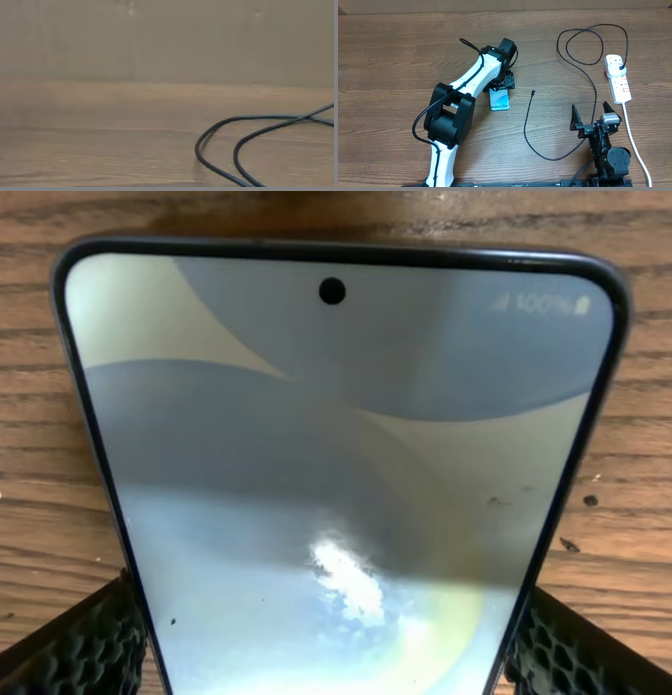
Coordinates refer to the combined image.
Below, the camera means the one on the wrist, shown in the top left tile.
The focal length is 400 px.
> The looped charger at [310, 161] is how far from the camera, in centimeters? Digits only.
42.8
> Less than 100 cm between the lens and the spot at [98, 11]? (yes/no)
Yes
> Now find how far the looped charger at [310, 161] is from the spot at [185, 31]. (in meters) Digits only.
0.281
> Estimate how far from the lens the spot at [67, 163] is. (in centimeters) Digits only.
45.2
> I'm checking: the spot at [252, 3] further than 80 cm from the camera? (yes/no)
No
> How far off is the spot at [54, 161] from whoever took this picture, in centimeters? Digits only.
45.6
